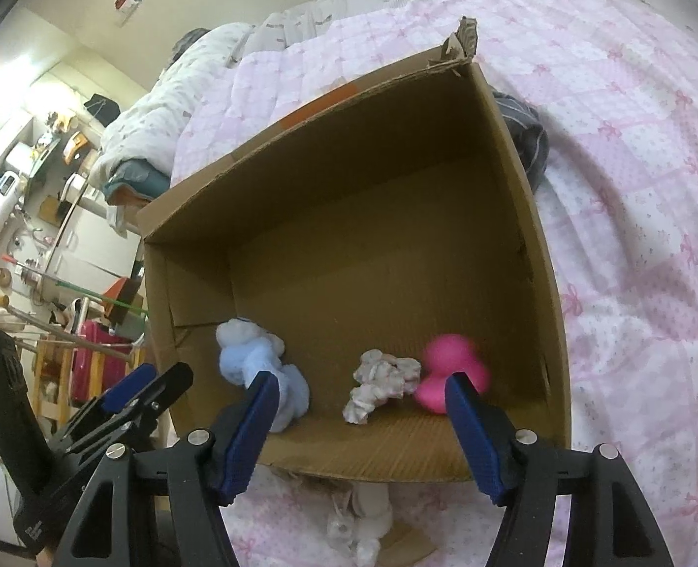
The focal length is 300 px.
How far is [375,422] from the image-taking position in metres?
0.196

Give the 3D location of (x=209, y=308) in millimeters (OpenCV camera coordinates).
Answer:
(-140, 24, 280)

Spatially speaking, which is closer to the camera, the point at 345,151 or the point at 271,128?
the point at 345,151

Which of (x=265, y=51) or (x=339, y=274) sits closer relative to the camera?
(x=339, y=274)

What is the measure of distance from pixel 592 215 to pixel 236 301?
13.66 inches

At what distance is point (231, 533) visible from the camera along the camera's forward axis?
0.219m

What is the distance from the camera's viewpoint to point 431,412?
185mm

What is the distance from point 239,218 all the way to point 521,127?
0.778 ft

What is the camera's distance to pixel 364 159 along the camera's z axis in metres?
0.187

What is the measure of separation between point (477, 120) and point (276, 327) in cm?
23.6

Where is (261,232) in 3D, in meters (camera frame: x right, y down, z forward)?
(-0.086, -0.051, 0.287)

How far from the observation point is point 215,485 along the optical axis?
0.195 ft

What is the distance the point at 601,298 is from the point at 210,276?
1.149ft

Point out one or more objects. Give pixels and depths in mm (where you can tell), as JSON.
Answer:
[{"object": "scrunchie", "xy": [383, 385], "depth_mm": 195}, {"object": "duck", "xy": [447, 370]}, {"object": "plush", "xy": [263, 358], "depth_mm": 196}]

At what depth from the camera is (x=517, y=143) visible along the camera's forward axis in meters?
0.189

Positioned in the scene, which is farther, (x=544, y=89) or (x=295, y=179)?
(x=544, y=89)

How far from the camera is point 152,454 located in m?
0.067

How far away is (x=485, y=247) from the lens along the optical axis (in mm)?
191
